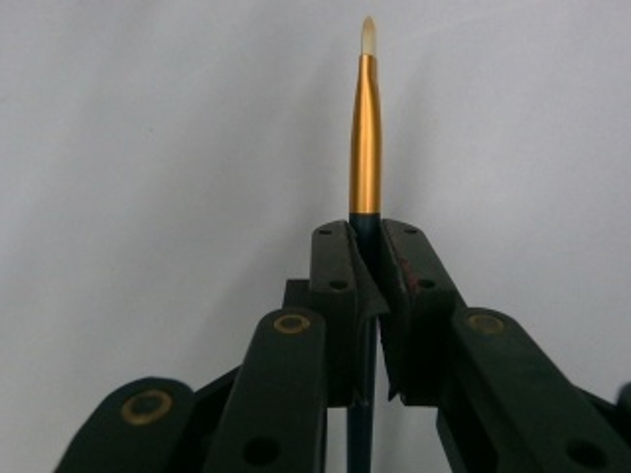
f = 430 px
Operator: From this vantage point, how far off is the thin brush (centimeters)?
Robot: 10.1
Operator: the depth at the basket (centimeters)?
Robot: No basket visible.
